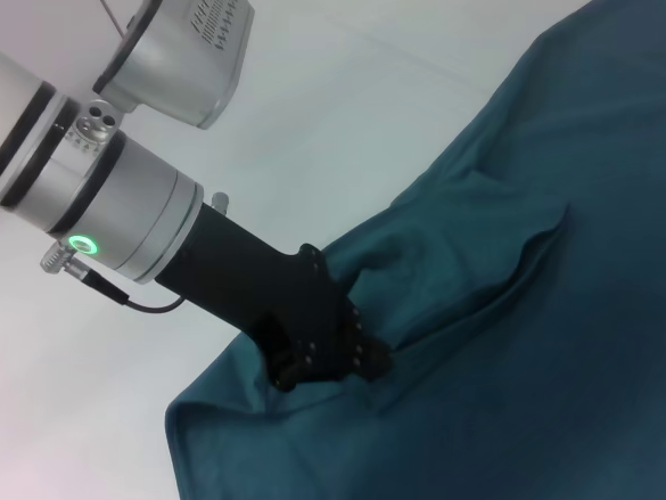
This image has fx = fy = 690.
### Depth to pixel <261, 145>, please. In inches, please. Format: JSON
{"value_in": 23.9}

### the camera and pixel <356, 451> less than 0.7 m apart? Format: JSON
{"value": true}

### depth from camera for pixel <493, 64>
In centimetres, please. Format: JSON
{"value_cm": 59.0}

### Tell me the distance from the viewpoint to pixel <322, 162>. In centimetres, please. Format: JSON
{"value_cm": 57.1}

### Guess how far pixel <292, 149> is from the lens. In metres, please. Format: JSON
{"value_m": 0.593}

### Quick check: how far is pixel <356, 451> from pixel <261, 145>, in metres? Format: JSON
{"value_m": 0.307}

